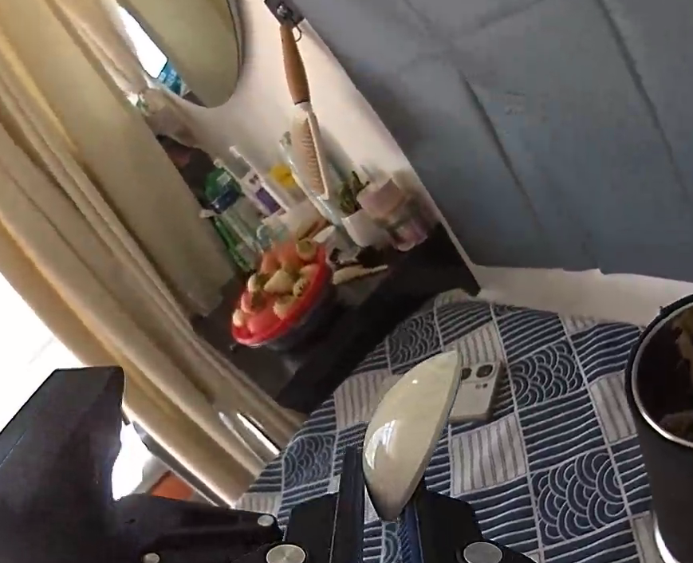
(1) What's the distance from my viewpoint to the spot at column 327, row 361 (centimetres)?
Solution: Roughly 64.6 centimetres.
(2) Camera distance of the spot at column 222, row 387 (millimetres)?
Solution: It's 1144 millimetres away.
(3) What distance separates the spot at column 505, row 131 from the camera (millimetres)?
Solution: Approximately 485 millimetres.
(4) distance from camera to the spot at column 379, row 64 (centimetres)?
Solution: Around 55.5 centimetres.
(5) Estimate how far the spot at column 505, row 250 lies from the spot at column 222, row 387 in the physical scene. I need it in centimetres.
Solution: Straight line: 78.2 centimetres.
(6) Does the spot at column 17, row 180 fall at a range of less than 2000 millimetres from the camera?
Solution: Yes
